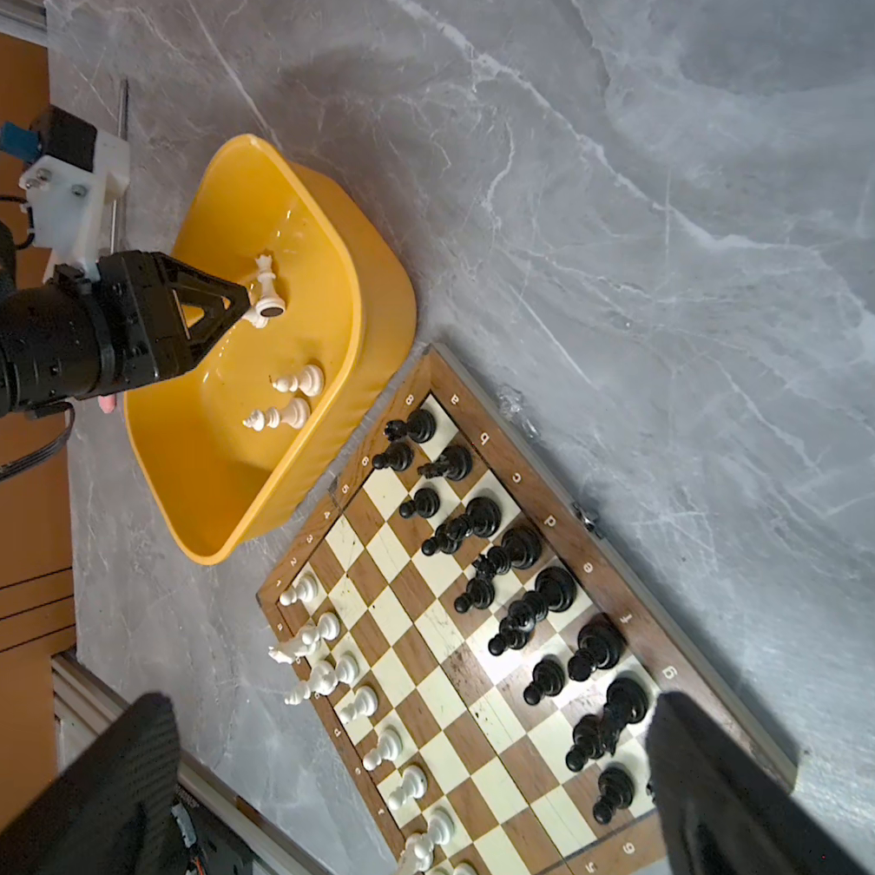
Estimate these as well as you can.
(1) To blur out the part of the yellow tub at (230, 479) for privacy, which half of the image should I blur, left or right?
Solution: Left.
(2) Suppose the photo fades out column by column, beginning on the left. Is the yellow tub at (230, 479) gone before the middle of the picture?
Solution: Yes.
